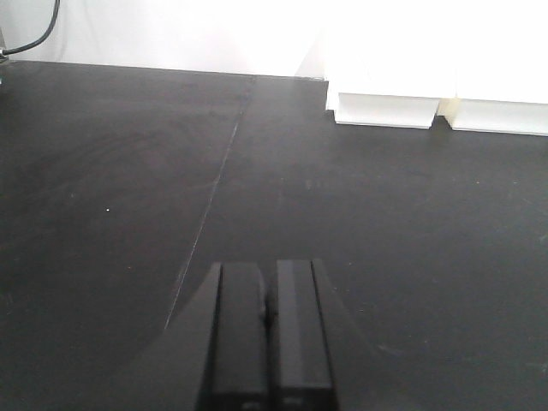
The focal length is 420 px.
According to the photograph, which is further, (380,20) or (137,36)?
(137,36)

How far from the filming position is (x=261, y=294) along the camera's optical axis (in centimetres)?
9.6

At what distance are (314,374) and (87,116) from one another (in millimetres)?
595

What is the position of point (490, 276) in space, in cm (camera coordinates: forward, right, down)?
(34.7, 18.3, 7.3)

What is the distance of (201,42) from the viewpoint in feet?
2.497

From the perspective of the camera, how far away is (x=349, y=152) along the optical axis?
1.703ft

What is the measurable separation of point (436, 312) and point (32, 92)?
2.096ft

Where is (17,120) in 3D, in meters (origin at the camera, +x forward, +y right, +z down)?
(0.571, -0.332, -0.089)

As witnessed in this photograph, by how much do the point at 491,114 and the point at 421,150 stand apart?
0.113 metres

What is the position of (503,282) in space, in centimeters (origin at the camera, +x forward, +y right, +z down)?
(34.2, 19.1, 7.6)

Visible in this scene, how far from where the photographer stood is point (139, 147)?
20.31 inches

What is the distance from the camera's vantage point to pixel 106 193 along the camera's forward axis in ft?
1.406

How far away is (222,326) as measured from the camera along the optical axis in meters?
0.087

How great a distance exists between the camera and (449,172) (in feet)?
1.607

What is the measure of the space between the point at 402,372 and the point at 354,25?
0.588 metres

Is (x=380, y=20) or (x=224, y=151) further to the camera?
(x=380, y=20)

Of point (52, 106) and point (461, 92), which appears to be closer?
point (461, 92)

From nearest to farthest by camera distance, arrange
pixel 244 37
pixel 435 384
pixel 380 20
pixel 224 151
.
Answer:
pixel 435 384 < pixel 224 151 < pixel 380 20 < pixel 244 37

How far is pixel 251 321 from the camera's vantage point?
88mm

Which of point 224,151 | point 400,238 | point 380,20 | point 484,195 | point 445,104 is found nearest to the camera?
point 400,238

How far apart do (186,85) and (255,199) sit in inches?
14.27

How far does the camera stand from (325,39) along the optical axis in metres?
0.739
